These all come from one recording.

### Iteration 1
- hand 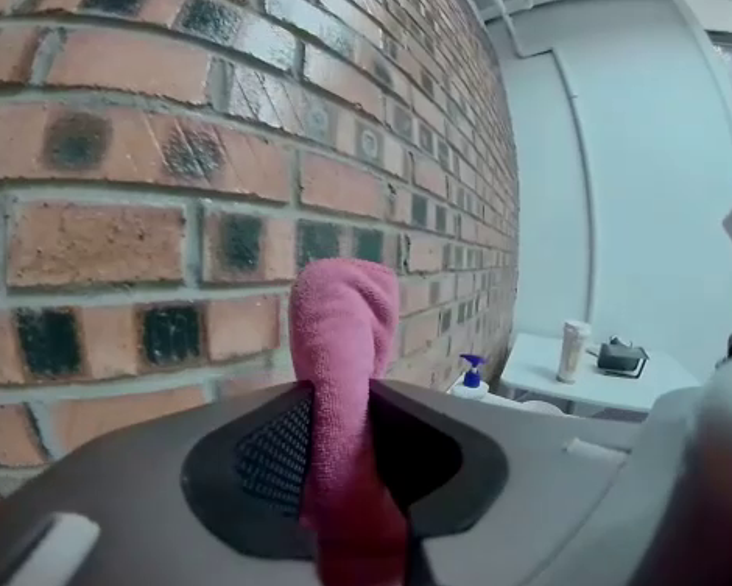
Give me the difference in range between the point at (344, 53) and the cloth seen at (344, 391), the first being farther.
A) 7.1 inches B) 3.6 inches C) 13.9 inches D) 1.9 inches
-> B
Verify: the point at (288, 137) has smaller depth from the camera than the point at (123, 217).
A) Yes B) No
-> B
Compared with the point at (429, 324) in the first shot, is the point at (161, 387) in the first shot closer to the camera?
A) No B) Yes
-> B

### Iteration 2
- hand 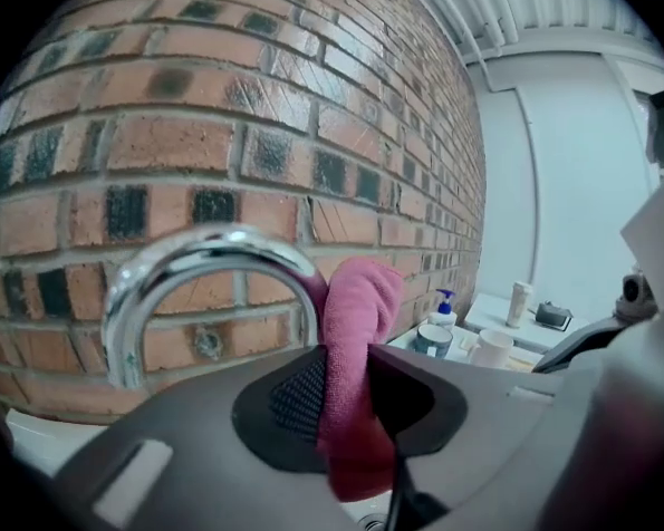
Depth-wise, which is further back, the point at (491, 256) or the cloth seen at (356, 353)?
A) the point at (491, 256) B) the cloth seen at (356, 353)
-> A
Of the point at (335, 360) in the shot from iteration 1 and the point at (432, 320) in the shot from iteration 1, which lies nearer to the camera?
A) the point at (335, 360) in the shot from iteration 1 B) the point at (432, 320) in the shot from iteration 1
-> A
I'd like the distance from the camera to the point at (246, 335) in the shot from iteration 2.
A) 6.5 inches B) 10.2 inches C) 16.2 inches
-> A
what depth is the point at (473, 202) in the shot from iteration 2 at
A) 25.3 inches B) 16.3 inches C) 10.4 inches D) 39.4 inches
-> A
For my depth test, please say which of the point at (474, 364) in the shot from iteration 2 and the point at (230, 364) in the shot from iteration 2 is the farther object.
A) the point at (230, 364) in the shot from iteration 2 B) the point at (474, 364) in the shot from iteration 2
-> B
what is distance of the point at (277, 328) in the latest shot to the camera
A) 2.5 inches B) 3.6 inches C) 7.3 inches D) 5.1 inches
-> C
